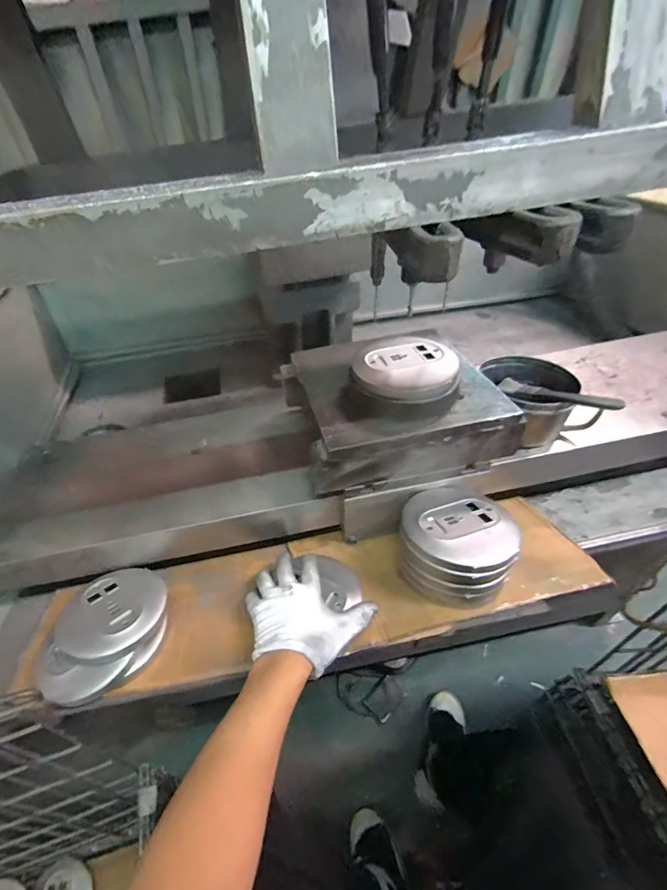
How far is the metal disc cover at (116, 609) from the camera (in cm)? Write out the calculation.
Edge pixels: (51, 643), (166, 588)
Real size ≈ 16.5 cm
Size in the image = √((166 − 51)² + (643 − 588)²) = 127 px
Focal length ≈ 400 px
Distance from the camera = focal length × real size / size in the image = 400 × 16.5 / 127 = 52.0 cm
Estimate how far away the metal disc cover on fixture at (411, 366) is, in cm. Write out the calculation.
Edge pixels: (350, 369), (460, 369)
Real size ≈ 14.8 cm
Size in the image = 460 − 350 = 110 px
Distance from the camera = focal length × real size / size in the image = 400 × 14.8 / 110 = 53.8 cm
